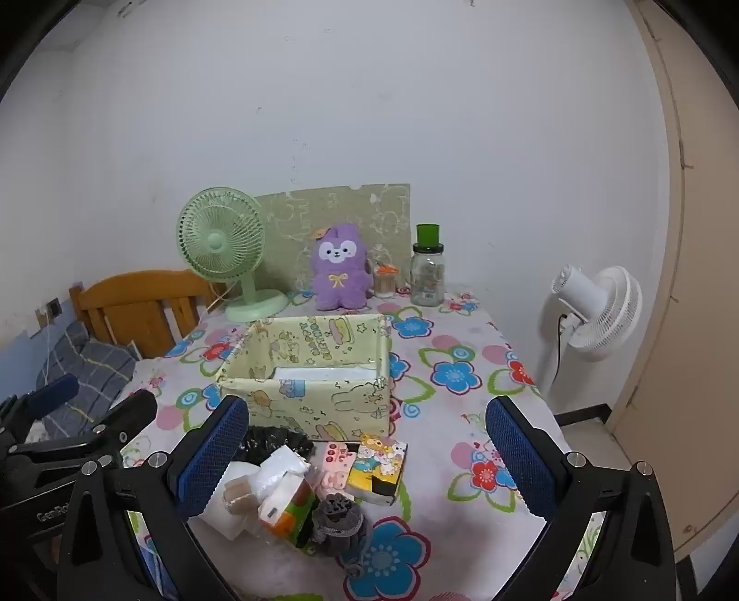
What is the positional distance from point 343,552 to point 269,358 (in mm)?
306

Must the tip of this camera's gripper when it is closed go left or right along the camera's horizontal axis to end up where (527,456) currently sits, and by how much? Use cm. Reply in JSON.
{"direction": "right", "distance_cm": 4.9}

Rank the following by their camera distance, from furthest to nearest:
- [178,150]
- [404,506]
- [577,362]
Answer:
1. [577,362]
2. [178,150]
3. [404,506]

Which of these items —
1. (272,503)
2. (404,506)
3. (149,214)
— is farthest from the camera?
(149,214)

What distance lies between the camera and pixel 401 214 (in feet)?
2.319

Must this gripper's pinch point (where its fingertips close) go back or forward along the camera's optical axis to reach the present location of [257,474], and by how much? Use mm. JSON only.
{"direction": "forward", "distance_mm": 100}

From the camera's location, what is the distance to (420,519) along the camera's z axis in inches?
8.69

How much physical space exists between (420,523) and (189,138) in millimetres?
1004

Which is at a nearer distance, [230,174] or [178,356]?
[178,356]

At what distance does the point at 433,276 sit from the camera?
0.626 meters

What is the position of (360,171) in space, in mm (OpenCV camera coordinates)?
(-17, -370, 661)

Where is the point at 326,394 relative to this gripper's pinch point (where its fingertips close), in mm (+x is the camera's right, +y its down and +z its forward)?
(-42, 41, 148)

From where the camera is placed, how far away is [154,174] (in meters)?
0.638

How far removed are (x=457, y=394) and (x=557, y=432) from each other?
15.8 cm

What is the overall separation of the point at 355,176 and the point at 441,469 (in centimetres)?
66.7

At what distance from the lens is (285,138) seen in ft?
2.036

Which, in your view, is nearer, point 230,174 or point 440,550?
point 440,550

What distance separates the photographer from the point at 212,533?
19.5cm

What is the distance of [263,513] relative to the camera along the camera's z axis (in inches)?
6.78

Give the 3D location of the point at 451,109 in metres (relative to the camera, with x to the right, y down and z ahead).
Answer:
(0.218, -0.539, 0.573)

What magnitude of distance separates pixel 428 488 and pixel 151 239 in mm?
1020

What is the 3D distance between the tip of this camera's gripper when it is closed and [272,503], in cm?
14.3

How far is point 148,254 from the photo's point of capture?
29.51 inches

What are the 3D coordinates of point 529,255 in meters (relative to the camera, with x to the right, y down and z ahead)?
(0.479, -0.180, 0.732)

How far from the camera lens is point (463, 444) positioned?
0.301m

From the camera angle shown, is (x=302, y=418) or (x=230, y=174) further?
(x=230, y=174)

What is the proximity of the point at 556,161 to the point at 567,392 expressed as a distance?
915 mm
